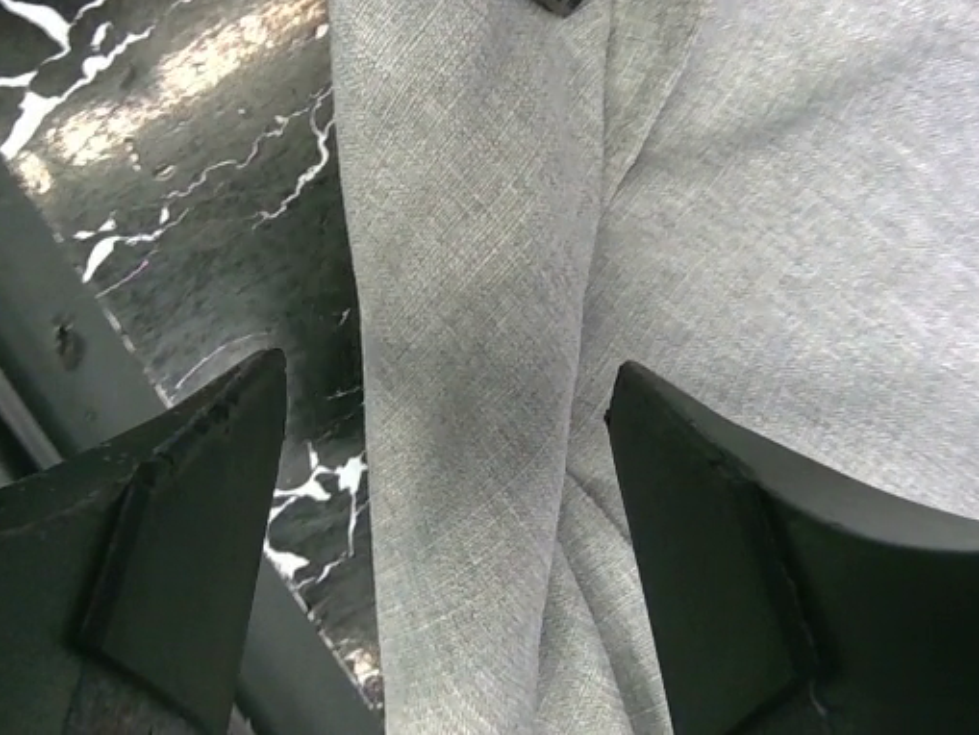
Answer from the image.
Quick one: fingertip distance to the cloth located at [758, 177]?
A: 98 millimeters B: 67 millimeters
A: 98 millimeters
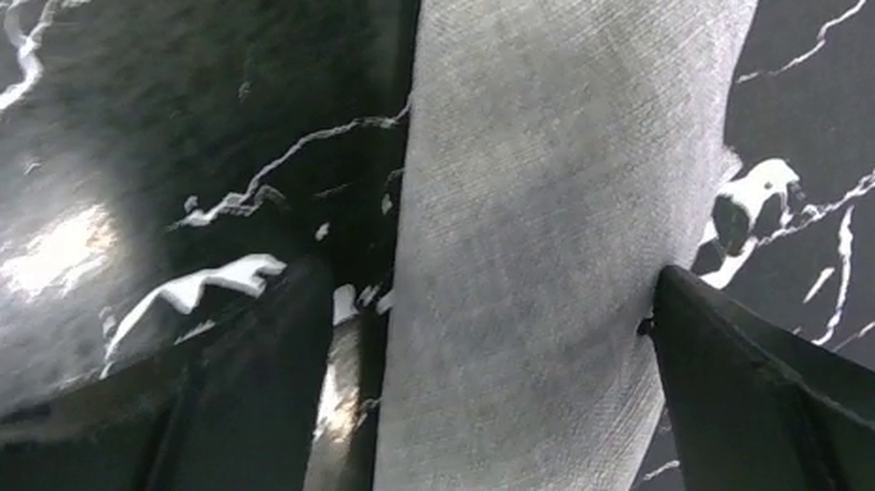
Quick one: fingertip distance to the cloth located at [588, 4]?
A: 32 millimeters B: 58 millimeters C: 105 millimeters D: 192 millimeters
B: 58 millimeters
